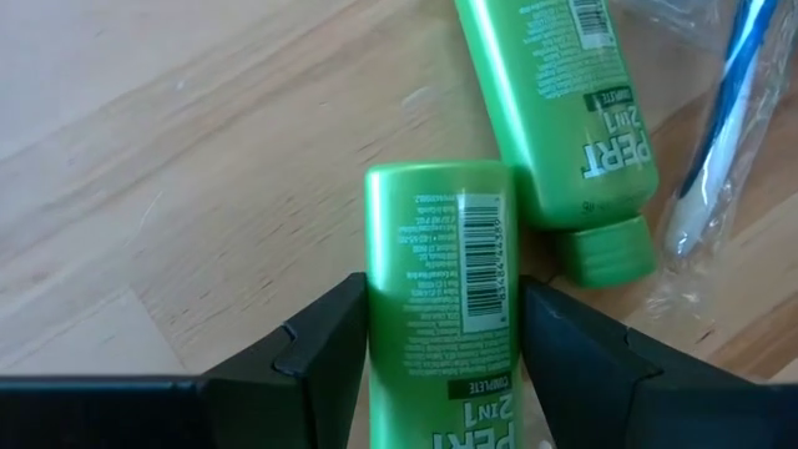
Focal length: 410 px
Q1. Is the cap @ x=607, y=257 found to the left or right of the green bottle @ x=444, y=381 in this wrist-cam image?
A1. right

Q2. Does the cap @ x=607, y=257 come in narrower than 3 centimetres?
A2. yes

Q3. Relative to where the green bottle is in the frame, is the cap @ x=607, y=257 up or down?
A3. up

